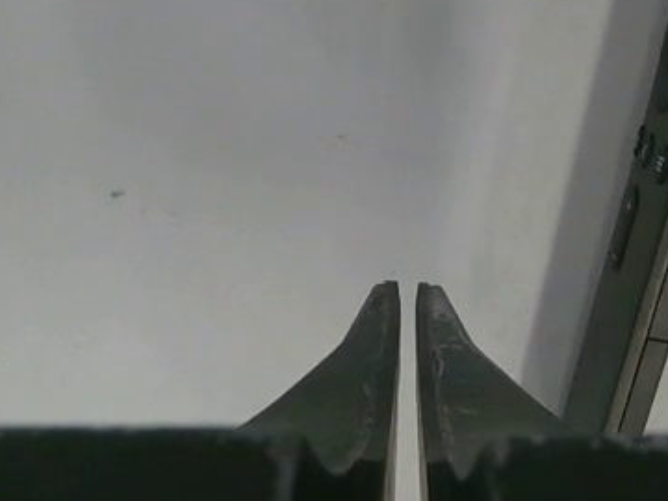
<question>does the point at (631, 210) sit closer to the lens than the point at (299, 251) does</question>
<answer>Yes</answer>
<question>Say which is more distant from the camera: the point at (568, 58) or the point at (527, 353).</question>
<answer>point at (527, 353)</answer>
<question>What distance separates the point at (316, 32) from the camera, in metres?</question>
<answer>0.175</answer>
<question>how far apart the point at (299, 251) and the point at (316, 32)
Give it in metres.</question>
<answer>0.057</answer>
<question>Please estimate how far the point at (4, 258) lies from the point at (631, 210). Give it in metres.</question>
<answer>0.171</answer>
